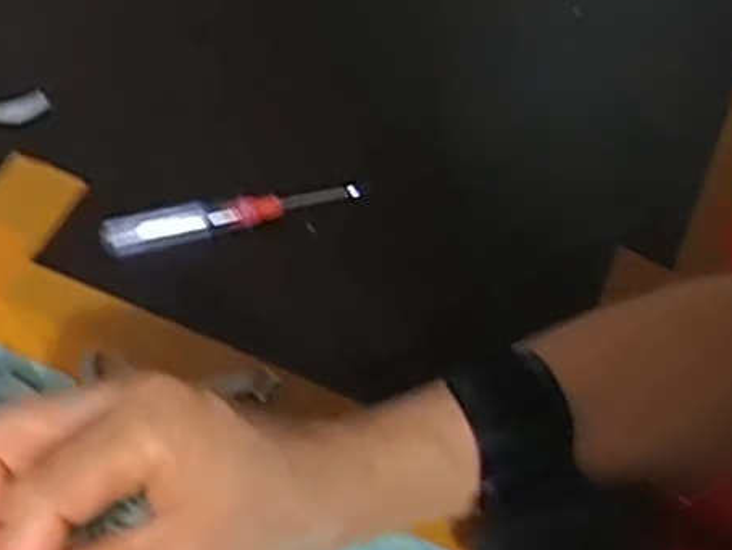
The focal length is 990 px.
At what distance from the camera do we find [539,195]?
0.646 meters

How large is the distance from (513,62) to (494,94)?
0.033 metres

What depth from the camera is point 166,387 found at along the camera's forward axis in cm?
29.2

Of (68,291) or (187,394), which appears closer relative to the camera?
(187,394)

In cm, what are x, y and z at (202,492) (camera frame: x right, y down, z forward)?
(-4.9, 6.5, 29.5)

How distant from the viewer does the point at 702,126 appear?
0.518m

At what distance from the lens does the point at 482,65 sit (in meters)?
0.610

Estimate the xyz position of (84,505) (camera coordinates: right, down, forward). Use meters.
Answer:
(-0.078, 0.064, 0.274)

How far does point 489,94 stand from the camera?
620 millimetres

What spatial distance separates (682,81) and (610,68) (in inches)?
1.61

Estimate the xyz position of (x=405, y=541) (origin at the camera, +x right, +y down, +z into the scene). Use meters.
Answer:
(0.015, 0.102, 0.385)

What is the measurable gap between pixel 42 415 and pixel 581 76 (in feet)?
1.201

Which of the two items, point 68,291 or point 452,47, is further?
point 452,47

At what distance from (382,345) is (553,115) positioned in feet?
0.678

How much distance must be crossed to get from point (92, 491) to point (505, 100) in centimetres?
40.9

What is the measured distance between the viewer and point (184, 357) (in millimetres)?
425

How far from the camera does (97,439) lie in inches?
10.93

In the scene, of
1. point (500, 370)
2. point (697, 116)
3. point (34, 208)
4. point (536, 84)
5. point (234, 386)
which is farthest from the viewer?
point (536, 84)

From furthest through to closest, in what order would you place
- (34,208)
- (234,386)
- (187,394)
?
1. (34,208)
2. (234,386)
3. (187,394)

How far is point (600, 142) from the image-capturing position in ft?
1.895

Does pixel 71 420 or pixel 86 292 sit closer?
pixel 71 420

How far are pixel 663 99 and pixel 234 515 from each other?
13.07 inches

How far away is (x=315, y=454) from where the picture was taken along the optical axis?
0.307m
